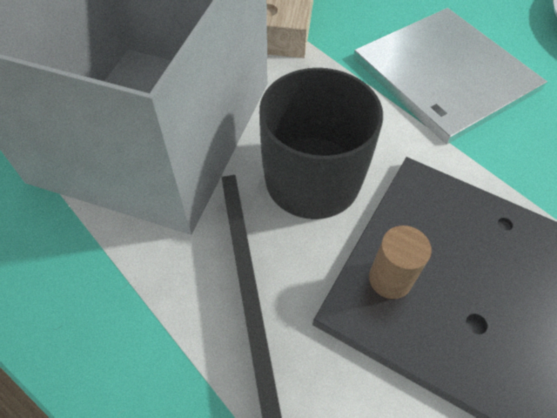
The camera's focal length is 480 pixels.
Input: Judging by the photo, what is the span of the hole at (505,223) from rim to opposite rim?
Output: About 0.009 m.
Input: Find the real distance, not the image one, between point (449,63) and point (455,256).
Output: About 0.158 m.
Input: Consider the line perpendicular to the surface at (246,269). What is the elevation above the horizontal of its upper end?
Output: About 90°.
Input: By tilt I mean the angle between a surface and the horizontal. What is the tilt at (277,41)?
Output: About 90°.
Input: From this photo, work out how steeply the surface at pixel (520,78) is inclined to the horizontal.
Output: About 0°.
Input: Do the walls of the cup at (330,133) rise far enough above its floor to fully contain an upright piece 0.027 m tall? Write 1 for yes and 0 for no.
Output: 1
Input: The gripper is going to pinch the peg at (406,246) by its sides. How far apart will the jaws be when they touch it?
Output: About 0.023 m.
